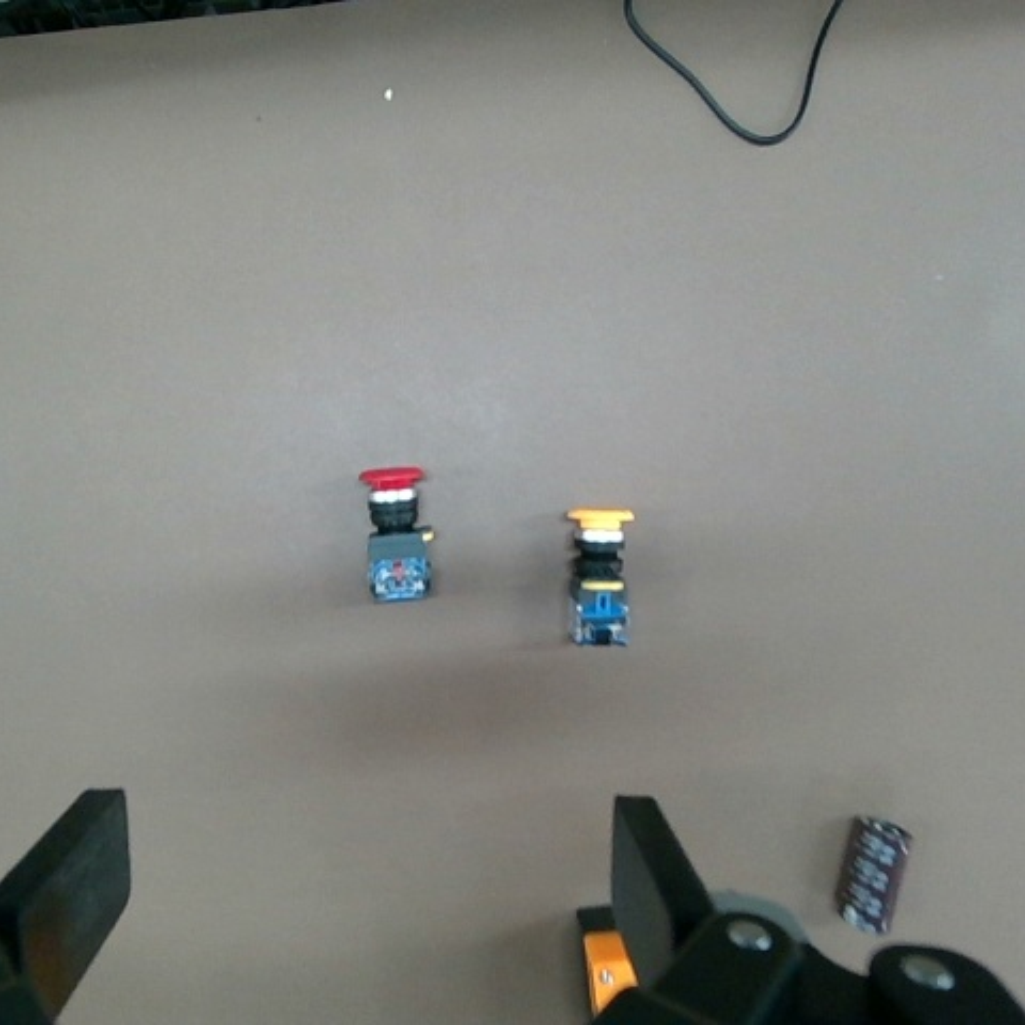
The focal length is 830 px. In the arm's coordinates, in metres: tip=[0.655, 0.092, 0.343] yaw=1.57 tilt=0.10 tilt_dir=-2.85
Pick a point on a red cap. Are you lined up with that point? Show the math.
Red cap: at (391, 479)
Where the gripper would land: (427, 603)
Offset right in the picture ~ -0.019 m
Offset up in the picture ~ 0.076 m
Picture right, in the arm's axes = (cos(yaw), sin(yaw)) = (cos(1.57), sin(1.57)) = (0.001, 1.000)
Picture up, in the arm's axes = (-sin(yaw), cos(yaw)) = (-1.000, 0.001)
Move = offset right * picture right + offset up * picture up = -0.019 * (0.001, 1.000) + 0.076 * (-1.000, 0.001) = (-0.076, -0.019) m
Target = tip + move = (0.655, 0.092) + (-0.076, -0.019) = (0.579, 0.073) m
Length of the move = sqrt((-0.076)**2 + (-0.019)**2) = 0.078 m
Lined up (within 0.02 m)? 0.078 >= 0.02, so no
